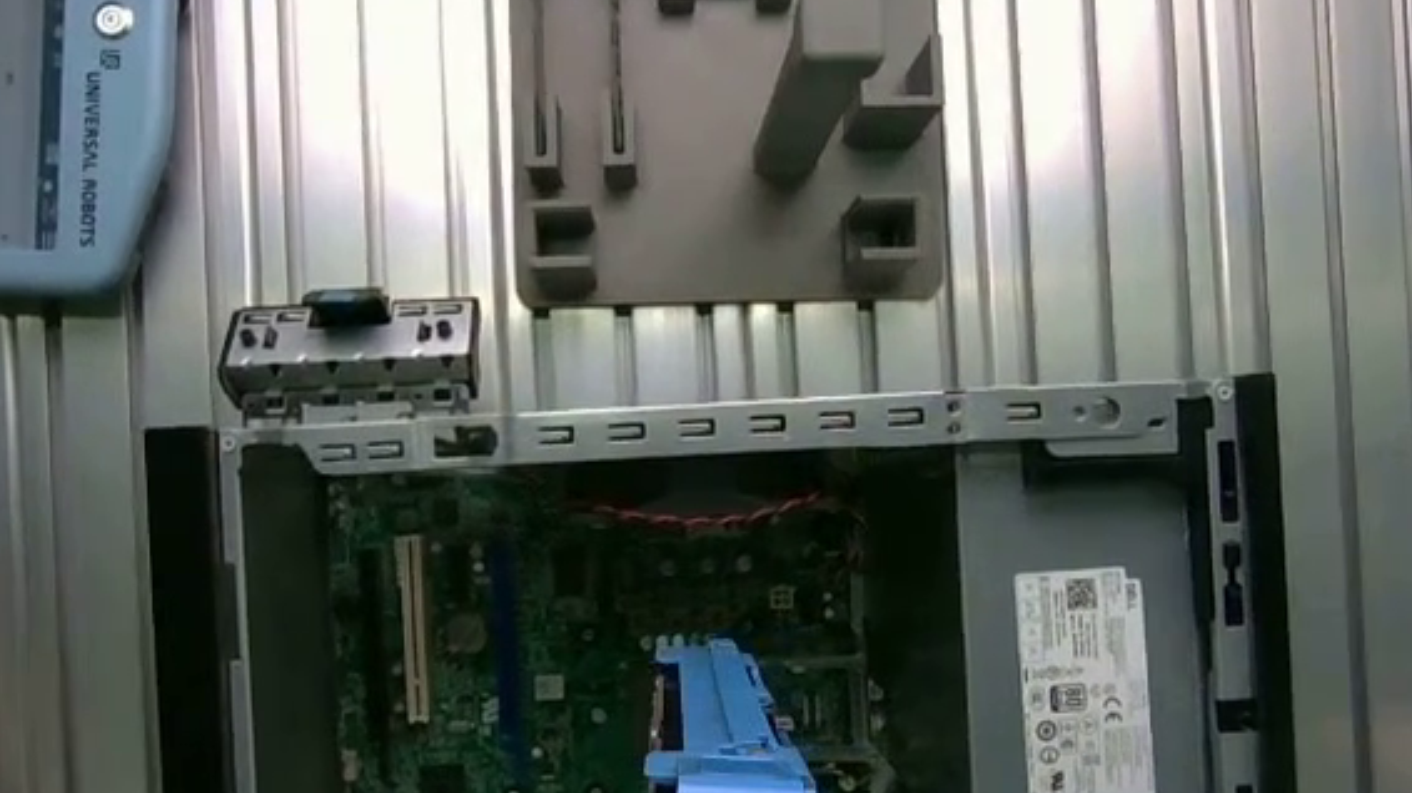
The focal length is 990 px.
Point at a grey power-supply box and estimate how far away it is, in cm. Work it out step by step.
Pixel: (1081, 662)
Edge pixels: (965, 656), (1197, 643)
Size in the image = sqrt((1197 - 965)**2 + (656 - 643)**2) = 232 px
Physical size ~ 7.8 cm
Depth = focal length * physical size / size in the image = 990 * 7.8 / 232 = 33.3 cm
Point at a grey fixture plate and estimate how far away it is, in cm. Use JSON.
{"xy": [732, 100], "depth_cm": 47.6}
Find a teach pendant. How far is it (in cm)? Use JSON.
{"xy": [8, 76], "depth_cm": 44.6}
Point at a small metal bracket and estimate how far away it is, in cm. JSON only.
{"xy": [350, 350], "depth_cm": 34.6}
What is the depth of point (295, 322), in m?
0.35
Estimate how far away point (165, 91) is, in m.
0.45
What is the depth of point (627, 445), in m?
0.31
